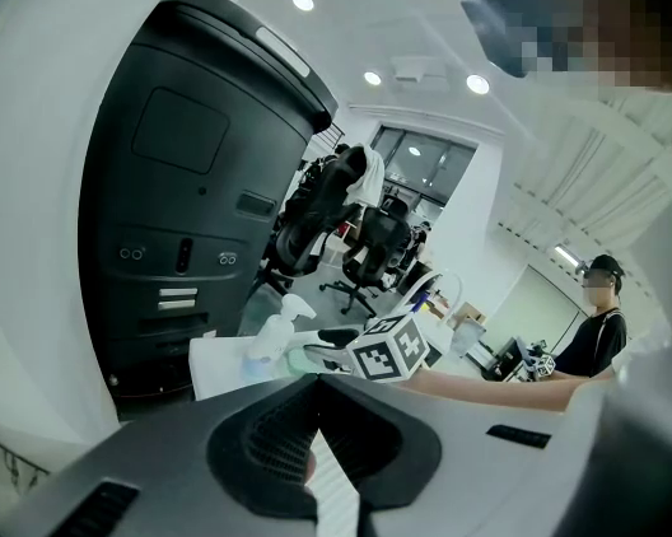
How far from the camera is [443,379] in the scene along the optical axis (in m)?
0.232

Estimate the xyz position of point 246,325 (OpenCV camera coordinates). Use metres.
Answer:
(-0.529, 0.333, 1.035)

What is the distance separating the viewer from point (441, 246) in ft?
14.457

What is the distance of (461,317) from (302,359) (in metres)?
4.554

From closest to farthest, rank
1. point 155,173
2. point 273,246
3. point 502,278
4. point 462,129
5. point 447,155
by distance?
1. point 155,173
2. point 273,246
3. point 502,278
4. point 462,129
5. point 447,155

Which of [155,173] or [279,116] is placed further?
[279,116]

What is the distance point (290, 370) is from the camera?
0.338 meters

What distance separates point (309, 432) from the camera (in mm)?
88

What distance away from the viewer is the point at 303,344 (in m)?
0.413

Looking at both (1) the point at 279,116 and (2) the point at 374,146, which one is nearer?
(1) the point at 279,116

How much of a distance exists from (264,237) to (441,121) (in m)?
6.371

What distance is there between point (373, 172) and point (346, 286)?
1453 mm

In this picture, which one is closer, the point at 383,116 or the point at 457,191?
the point at 457,191

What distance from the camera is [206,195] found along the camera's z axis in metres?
0.337

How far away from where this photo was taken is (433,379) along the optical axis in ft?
0.764

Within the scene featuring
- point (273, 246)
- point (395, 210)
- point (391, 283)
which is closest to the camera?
point (273, 246)

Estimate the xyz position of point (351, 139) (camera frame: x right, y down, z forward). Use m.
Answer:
(0.604, -4.550, 6.124)

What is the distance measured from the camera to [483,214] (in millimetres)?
3841

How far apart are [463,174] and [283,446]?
566.2 cm

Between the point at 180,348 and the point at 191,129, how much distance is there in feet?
1.924

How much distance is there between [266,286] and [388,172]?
5.762 meters

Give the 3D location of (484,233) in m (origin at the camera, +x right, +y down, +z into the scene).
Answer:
(3.385, -0.831, 3.826)

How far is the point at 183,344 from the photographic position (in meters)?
0.465
